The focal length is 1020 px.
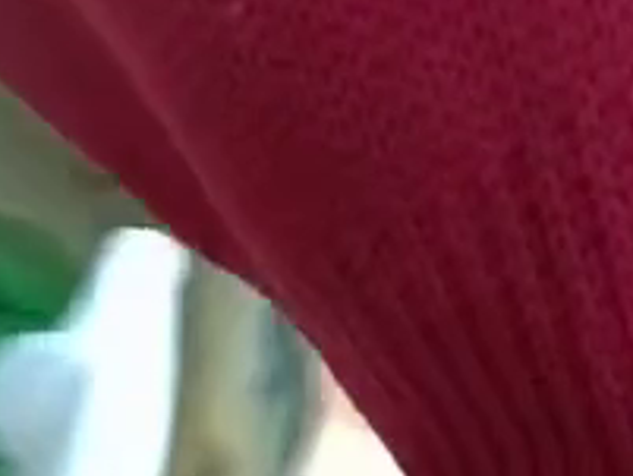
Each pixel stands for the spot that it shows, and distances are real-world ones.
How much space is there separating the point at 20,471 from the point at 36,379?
0.057 ft

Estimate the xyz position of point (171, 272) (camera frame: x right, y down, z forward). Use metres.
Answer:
(-0.028, 0.007, 0.221)

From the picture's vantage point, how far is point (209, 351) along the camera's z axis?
0.723ft

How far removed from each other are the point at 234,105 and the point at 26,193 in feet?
0.53

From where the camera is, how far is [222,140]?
0.07 m

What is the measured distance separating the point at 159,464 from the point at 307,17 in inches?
6.50

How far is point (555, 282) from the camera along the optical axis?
59 mm

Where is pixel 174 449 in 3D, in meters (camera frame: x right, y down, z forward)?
(-0.028, 0.043, 0.215)

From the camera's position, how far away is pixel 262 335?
22.9 centimetres

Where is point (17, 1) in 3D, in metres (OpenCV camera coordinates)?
(-0.020, -0.016, 0.078)

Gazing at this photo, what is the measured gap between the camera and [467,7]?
57 mm

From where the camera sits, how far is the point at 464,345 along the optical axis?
0.06 metres

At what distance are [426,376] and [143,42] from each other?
27 millimetres

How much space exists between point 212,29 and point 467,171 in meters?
0.02

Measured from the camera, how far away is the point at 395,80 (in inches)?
2.34

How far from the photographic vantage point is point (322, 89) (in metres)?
0.06

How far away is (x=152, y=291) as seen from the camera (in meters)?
0.22
